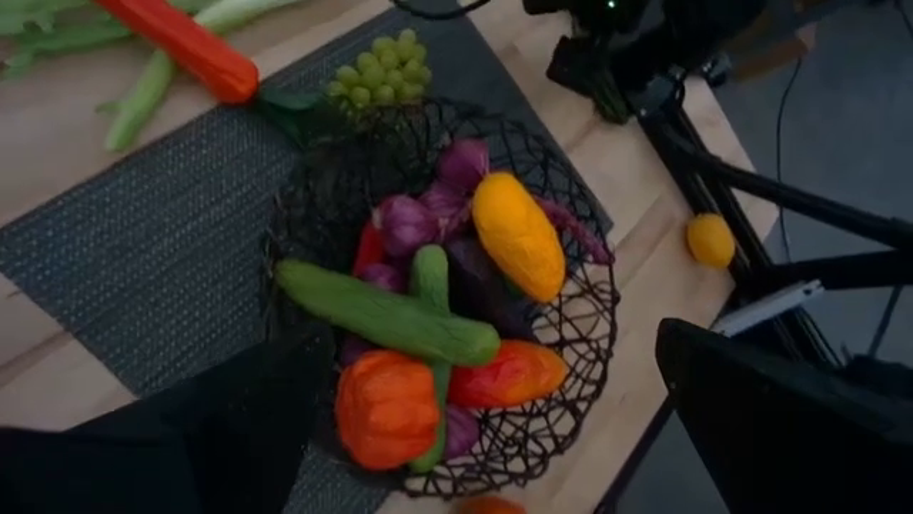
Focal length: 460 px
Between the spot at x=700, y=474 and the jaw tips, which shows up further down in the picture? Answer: the spot at x=700, y=474
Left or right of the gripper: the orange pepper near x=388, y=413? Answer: left
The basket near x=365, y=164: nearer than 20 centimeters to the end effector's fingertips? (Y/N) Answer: N
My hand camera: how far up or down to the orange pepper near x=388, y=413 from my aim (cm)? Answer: 12.6 centimeters down
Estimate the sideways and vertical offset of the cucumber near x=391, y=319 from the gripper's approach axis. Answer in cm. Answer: 5.7 centimeters to the left, 8.8 centimeters down
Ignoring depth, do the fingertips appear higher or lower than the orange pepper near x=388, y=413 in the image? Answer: higher
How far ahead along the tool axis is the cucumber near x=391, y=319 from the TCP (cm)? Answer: 18.3 centimeters
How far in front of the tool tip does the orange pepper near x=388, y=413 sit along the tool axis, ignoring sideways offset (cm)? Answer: 13.4 centimeters
